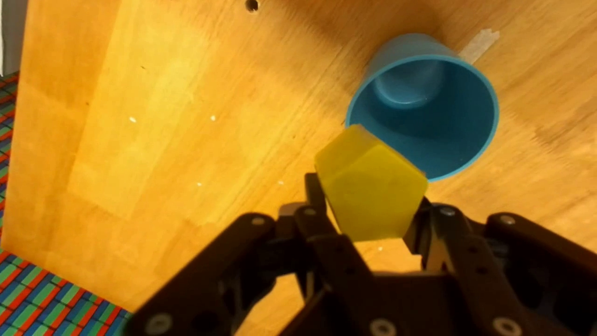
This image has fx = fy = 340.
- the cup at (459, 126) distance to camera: 201 mm.
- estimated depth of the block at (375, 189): 133 mm.
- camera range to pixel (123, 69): 288 mm.
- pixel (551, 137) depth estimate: 254 mm.
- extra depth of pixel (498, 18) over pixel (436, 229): 101 mm.
